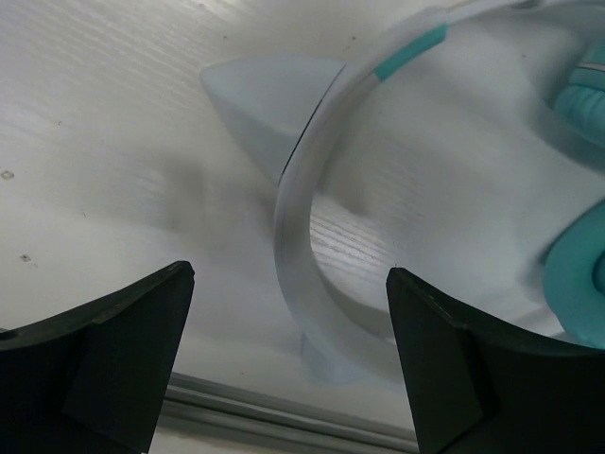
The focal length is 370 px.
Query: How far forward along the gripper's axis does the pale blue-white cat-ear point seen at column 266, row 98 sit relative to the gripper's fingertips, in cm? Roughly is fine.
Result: 5 centimeters
